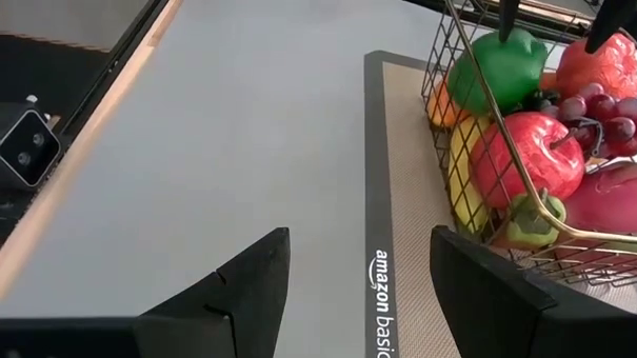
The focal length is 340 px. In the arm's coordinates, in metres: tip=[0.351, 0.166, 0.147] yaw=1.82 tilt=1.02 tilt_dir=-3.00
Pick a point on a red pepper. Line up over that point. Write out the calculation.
Red pepper: pixel (600, 63)
Spot straight below the gripper: (308, 351)
Offset right in the image ≈ 0.246 m
Offset up in the image ≈ 0.228 m
Image right, in the arm's axes = (cos(yaw), sin(yaw)) = (cos(1.82), sin(1.82)) = (-0.247, 0.969)
Image up, in the arm's axes = (-sin(yaw), cos(yaw)) = (-0.969, -0.247)
Move = offset right × image right + offset up × image up = 0.246 × (-0.247, 0.969) + 0.228 × (-0.969, -0.247) = (-0.282, 0.182) m
Goal = tip + move = (0.351, 0.166) + (-0.282, 0.182) = (0.069, 0.348) m
Length of the move = √((-0.282)² + 0.182²) = 0.336 m
Lined up already (within 0.02 m)? 0.336 ≥ 0.02, so no
